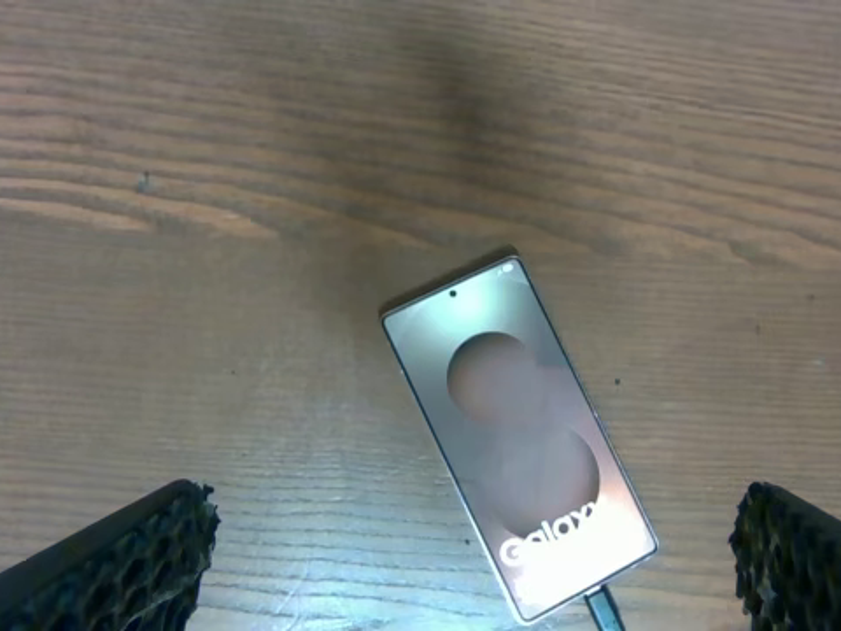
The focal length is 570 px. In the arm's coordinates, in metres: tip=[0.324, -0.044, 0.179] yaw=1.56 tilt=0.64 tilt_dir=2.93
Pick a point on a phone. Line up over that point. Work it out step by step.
Phone: at (547, 493)
Going straight down, the gripper lands at: (421, 447)
Gap right in the picture ≈ 0.060 m
Gap up in the picture ≈ -0.021 m
Picture right, in the arm's axes = (cos(yaw), sin(yaw)) = (cos(1.56), sin(1.56)) = (0.011, 1.000)
Picture up, in the arm's axes = (-sin(yaw), cos(yaw)) = (-1.000, 0.011)
Move = gap right · picture right + gap up · picture up = 0.060 · (0.011, 1.000) + (-0.021) · (-1.000, 0.011) = (0.022, 0.060) m
Goal = tip + move = (0.324, -0.044) + (0.022, 0.060) = (0.346, 0.016) m
Distance to move = √(0.022² + 0.060²) = 0.064 m
Already lined up (within 0.02 m)? 0.064 ≥ 0.02, so no
